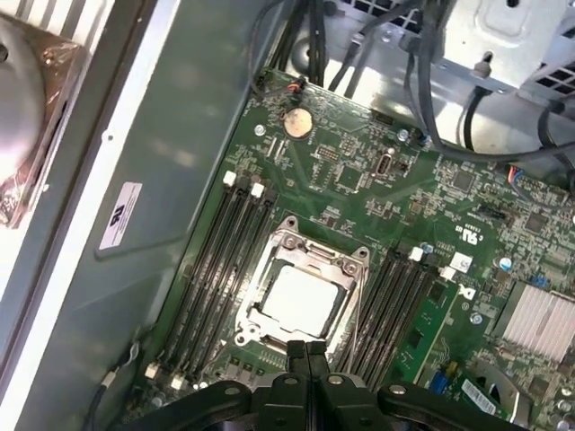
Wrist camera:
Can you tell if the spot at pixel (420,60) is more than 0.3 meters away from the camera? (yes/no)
No
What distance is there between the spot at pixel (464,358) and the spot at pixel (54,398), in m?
0.254 meters
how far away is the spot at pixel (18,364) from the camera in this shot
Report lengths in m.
Roughly 0.114 meters from the viewpoint.
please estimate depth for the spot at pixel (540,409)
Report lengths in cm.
25.3 centimeters.
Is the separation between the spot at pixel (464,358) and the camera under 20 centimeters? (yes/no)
No
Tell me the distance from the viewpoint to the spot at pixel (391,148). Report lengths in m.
0.239 meters or so.
